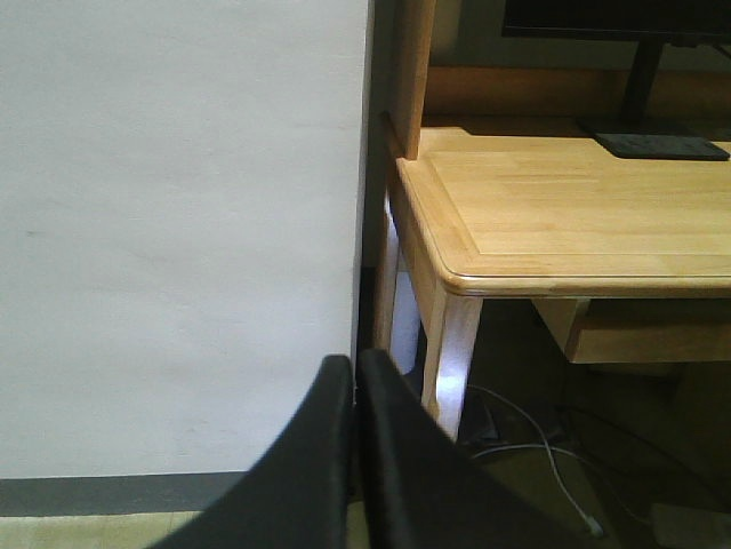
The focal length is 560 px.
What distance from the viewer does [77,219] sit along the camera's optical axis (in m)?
0.786

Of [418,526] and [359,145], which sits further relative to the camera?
[359,145]

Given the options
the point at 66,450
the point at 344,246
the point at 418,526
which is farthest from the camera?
the point at 66,450

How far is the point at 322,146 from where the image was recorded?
0.757m

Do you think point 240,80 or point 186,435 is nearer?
point 240,80

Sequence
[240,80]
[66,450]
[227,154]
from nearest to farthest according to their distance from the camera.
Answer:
[240,80]
[227,154]
[66,450]

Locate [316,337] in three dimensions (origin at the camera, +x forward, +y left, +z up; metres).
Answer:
(0.925, 0.059, -0.144)

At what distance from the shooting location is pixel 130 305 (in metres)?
0.865

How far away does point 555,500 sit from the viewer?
1.202 m

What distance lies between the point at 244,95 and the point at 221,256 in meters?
0.243

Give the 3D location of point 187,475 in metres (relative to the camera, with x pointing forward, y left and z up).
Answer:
(1.067, 0.311, -0.423)

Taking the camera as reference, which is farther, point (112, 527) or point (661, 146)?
point (112, 527)

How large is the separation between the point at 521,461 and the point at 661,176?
0.775 meters

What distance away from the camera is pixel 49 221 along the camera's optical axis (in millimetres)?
785

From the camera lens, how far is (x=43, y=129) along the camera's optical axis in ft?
2.362

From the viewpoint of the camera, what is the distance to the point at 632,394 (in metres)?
1.486

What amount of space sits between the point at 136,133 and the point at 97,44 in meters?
0.113

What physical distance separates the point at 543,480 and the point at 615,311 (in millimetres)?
804

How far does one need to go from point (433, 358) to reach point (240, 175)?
362 millimetres

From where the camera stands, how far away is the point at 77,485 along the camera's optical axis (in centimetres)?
105.8

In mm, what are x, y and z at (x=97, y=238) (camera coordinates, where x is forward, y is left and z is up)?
(804, 362, 17)

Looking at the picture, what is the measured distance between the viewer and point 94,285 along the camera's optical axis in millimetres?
841

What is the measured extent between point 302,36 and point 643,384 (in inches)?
52.58
